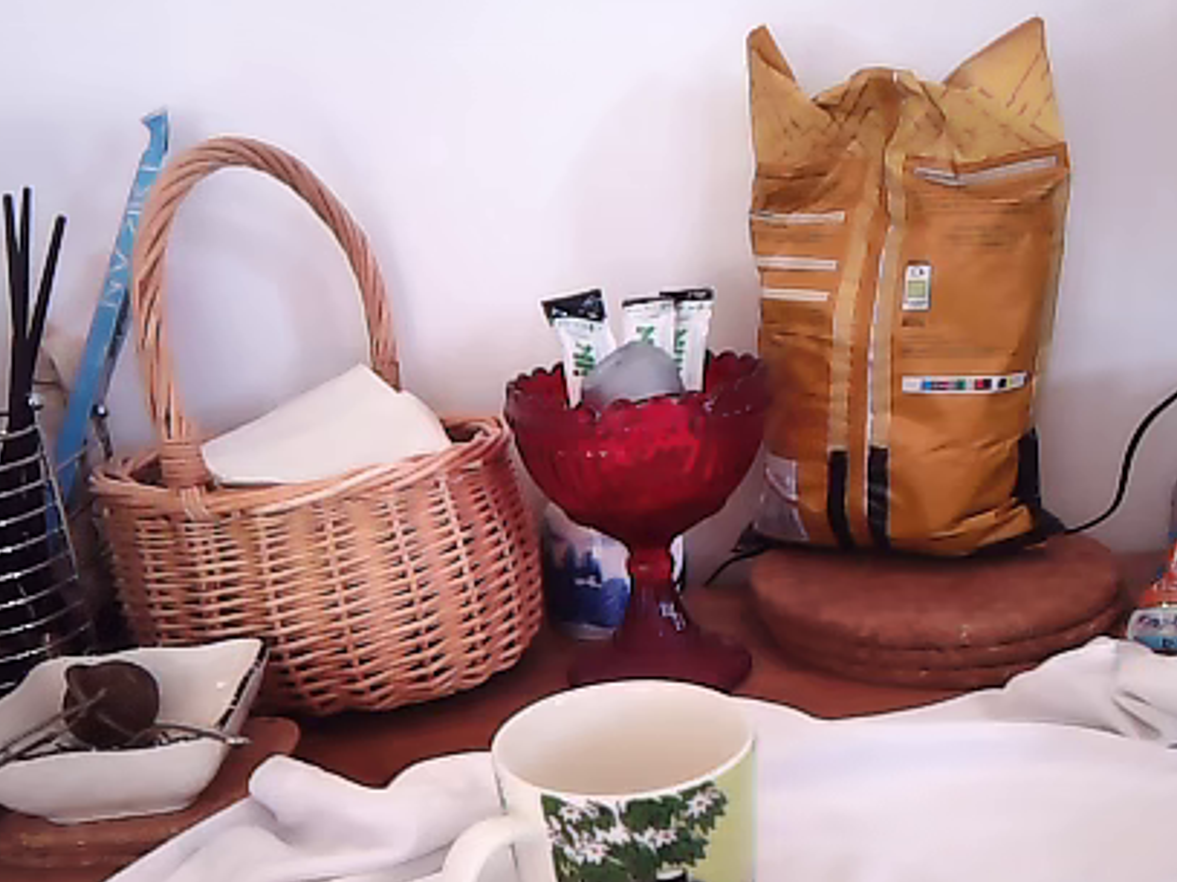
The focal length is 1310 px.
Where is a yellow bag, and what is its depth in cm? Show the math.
Location: (906, 206)
Opposite edges: (762, 291), (1054, 286)
Size in pixels = √((1054 - 762)² + (291 - 286)²) = 292 px
True size ≈ 14.5 cm
Depth = focal length × true size / size in pixels = 1310 × 14.5 / 292 = 65.1 cm
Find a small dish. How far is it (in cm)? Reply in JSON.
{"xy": [206, 681], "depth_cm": 59.3}
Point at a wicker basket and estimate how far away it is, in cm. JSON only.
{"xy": [386, 582], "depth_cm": 61.7}
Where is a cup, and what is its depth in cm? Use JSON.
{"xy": [579, 770], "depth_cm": 44.0}
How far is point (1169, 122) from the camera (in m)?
0.70
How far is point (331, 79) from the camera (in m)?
0.69
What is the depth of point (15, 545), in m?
0.61
